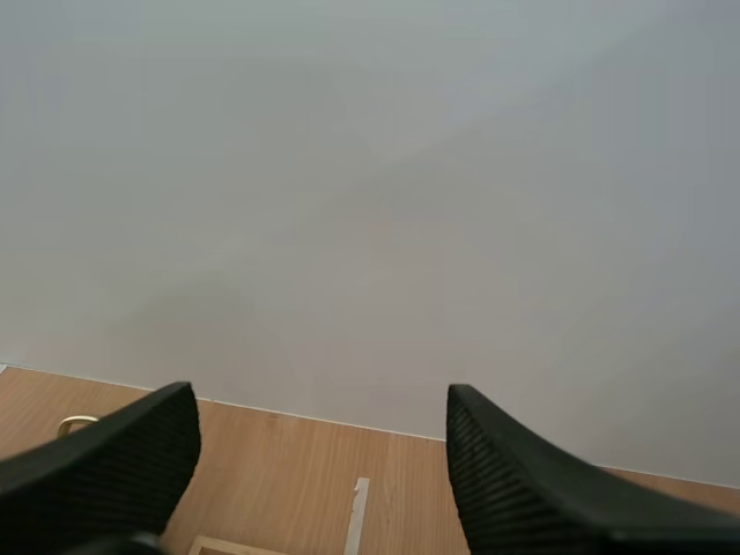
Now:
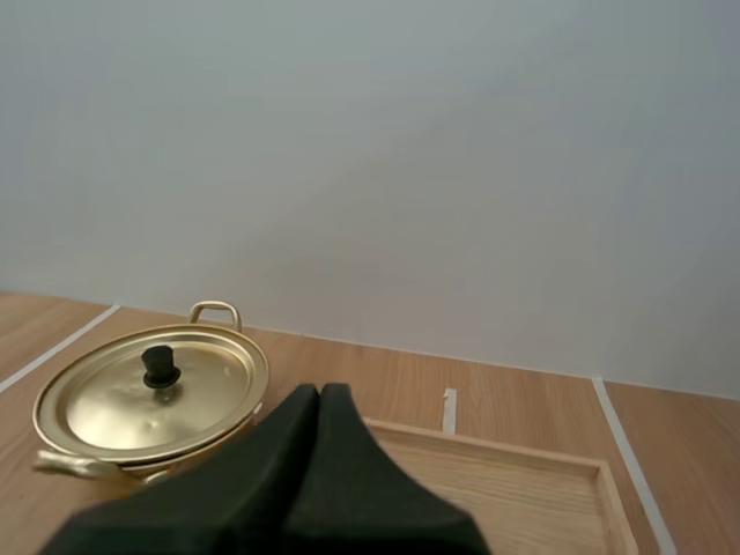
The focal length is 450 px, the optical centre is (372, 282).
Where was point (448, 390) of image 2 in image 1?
[360, 480]
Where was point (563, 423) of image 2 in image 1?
hidden
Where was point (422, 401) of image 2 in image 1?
[330, 500]
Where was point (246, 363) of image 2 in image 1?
hidden
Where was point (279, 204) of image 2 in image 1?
[156, 287]
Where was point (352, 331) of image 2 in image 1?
[263, 401]
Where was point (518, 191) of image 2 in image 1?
[432, 293]
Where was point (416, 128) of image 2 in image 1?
[304, 224]
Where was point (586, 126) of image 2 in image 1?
[511, 234]
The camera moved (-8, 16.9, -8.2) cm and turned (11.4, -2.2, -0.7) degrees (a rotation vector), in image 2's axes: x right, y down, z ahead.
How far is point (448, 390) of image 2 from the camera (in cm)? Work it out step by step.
In image 1: (360, 480)
Lens distortion: small
With the camera's turn undone = (360, 480) rotated by (-11.4, 2.2, 0.7) degrees = (374, 599)
Shift in y = 599 − 390 = 209 px
Pixels from centre = 599 − 282 = 317 px
Depth = (focal length × move down − pixels from centre × move ahead) / shift = (450 × 16.9 − 317 × (-8.2)) / 209 = (7605 − (-2599.4)) / 209 = 10204.4 / 209 = 48.8 cm
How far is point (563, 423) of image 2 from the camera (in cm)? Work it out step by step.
In image 1: hidden, so can't triangulate
Estimated depth ≈ 44.5 cm
